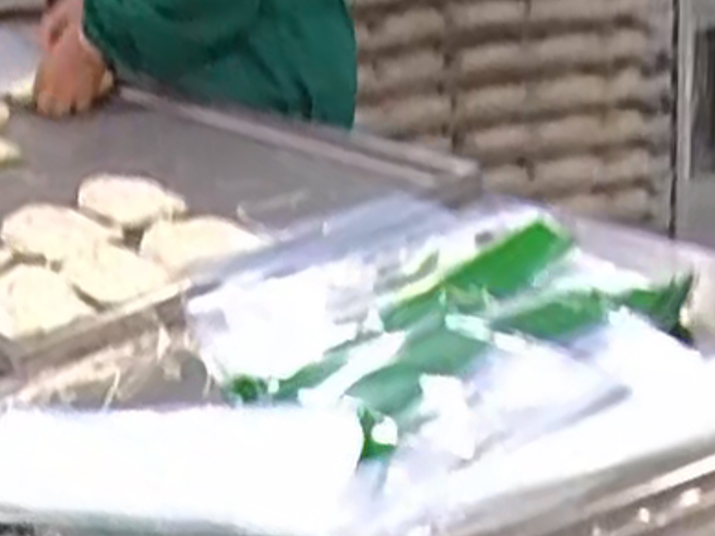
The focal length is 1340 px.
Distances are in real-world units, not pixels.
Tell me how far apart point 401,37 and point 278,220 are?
3.232 feet

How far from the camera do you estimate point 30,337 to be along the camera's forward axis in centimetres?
114.9

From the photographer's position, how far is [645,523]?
2.902 ft

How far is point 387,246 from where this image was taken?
1.212m

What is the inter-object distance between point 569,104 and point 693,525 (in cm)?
153.5

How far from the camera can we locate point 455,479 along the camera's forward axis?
0.971 metres

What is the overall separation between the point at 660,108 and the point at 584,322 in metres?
1.419

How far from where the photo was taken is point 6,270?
1275mm

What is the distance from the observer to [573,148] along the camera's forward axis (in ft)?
7.885

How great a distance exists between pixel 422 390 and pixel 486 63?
53.35 inches

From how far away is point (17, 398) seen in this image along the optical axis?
3.544 feet

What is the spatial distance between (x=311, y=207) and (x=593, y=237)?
30.1 centimetres

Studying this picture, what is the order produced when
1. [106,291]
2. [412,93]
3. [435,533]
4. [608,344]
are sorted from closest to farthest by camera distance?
[435,533] < [608,344] < [106,291] < [412,93]

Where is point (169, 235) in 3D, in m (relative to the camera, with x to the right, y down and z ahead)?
(-0.182, -0.031, 1.303)

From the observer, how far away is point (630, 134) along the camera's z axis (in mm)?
2439

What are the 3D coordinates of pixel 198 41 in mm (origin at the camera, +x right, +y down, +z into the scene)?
(-185, -262, 1582)

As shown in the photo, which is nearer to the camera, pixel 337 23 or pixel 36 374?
pixel 36 374

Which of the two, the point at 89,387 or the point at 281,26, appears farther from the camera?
the point at 281,26

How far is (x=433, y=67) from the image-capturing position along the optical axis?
2.256 meters

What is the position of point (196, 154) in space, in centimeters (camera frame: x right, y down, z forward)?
(-18.6, -13.1, 157.1)

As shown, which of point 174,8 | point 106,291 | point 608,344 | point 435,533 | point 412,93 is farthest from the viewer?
point 412,93

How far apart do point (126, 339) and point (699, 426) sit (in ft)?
1.612

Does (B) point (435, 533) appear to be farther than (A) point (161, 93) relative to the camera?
No
